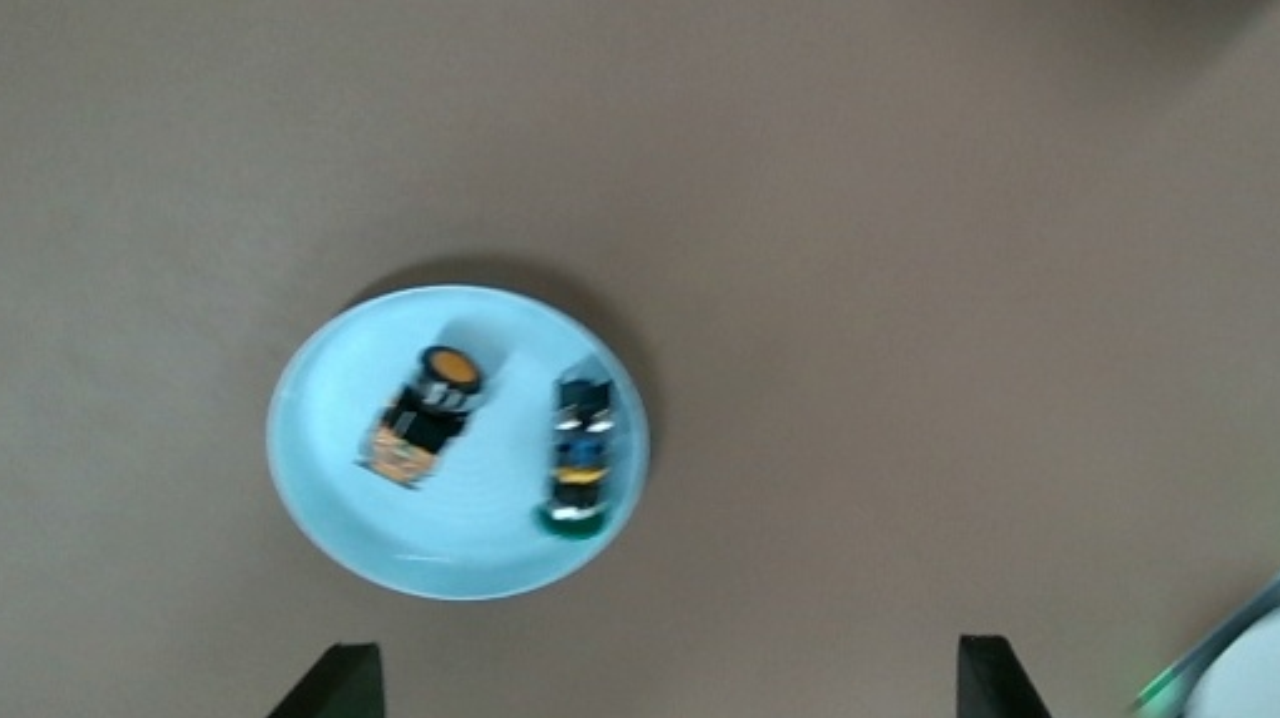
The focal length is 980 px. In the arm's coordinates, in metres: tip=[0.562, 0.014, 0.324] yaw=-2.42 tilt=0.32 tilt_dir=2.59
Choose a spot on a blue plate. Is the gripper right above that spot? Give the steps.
Blue plate: pixel (460, 535)
Where the gripper would land: (646, 154)
Gap right in the picture ≈ -0.115 m
Gap up in the picture ≈ -0.209 m
Picture right, in the arm's axes = (cos(yaw), sin(yaw)) = (cos(-2.42), sin(-2.42)) = (-0.751, -0.661)
Picture up, in the arm's axes = (-sin(yaw), cos(yaw)) = (0.661, -0.751)
Move = gap right * picture right + gap up * picture up = -0.115 * (-0.751, -0.661) + (-0.209) * (0.661, -0.751) = (-0.052, 0.233) m
Target = tip + move = (0.562, 0.014) + (-0.052, 0.233) = (0.510, 0.247) m
Distance to move = sqrt((-0.052)^2 + 0.233^2) = 0.239 m
Lined up (within 0.02 m)? 0.239 >= 0.02, so no
